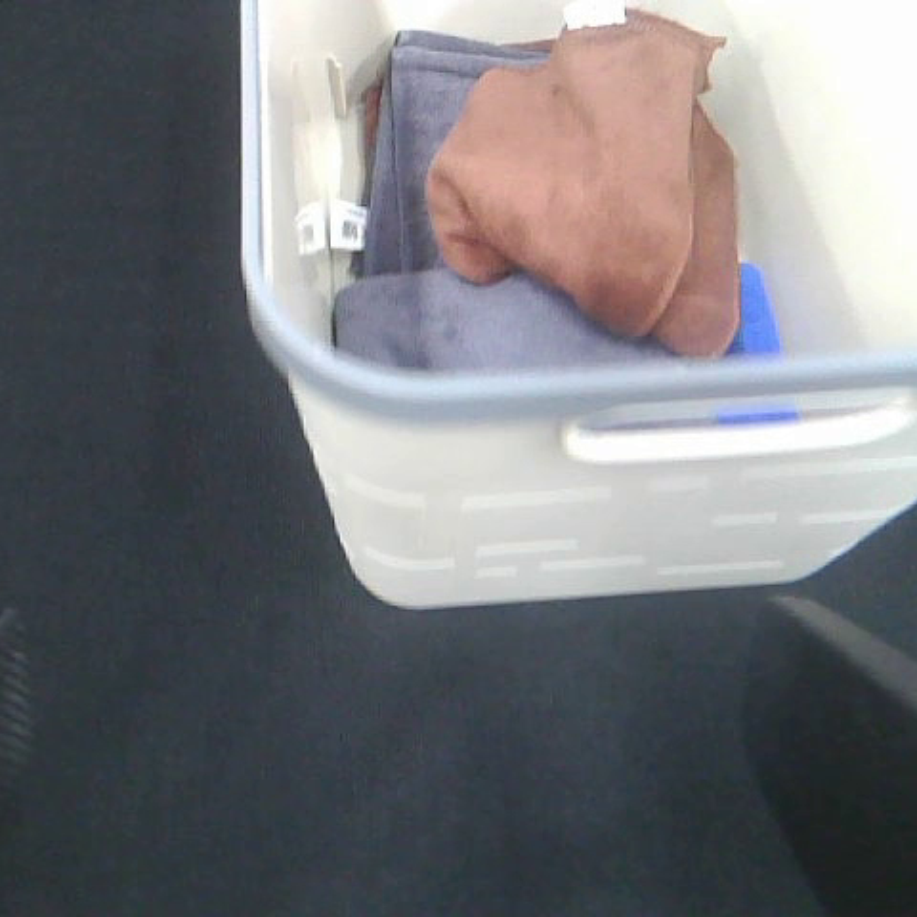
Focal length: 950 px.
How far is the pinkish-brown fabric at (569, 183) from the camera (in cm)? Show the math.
Actual span ~ 13.3 cm
Edges: (428, 183), (732, 183)
Span in the image = 732 - 428 = 304 px
Depth = focal length * actual span / span in the image = 950 * 13.3 / 304 = 41.6 cm
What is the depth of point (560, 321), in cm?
41.9
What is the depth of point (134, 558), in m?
0.431
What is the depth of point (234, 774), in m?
0.388
